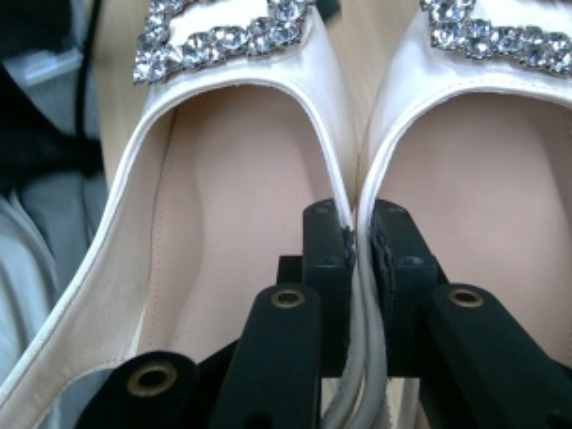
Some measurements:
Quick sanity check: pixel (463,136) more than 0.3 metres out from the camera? no
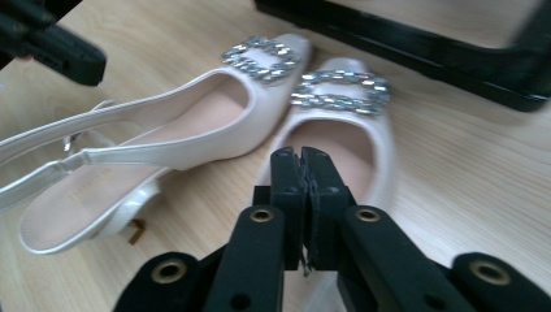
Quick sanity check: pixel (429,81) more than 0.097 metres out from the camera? yes
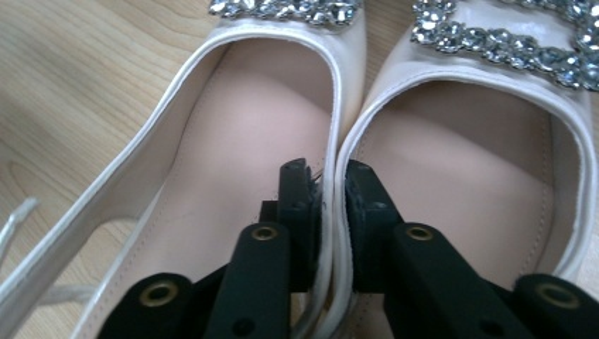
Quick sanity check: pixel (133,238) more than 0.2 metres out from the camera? no
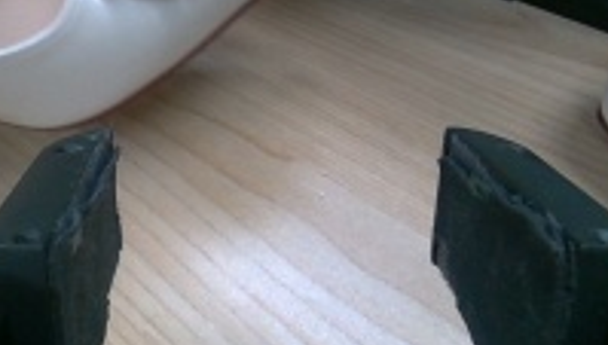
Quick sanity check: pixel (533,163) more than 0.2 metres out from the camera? no
